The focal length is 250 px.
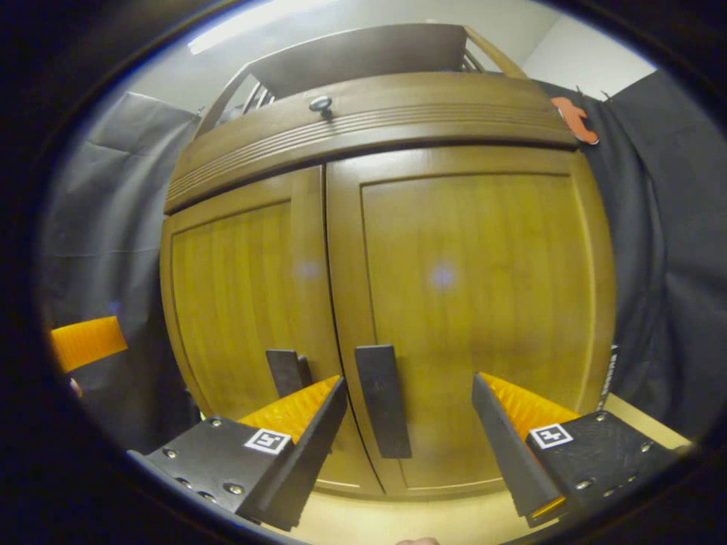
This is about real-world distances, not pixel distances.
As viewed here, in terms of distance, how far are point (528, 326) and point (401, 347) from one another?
0.387ft

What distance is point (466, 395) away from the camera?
187mm

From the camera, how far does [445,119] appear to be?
189 millimetres

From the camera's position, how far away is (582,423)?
0.047 m

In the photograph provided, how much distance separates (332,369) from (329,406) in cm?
10.1

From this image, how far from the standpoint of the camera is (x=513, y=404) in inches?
3.39

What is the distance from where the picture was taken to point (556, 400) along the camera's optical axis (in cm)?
16.6

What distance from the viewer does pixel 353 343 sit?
207mm

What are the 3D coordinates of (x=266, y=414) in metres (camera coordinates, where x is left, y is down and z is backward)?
(0.052, 0.078, -0.094)

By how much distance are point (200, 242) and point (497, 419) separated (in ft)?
1.094

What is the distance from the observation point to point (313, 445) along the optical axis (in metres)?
0.078

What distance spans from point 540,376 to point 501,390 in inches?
5.03

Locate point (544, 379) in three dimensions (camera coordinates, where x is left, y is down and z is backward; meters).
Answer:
(-0.177, 0.125, -0.171)

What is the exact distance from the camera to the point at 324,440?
0.091m
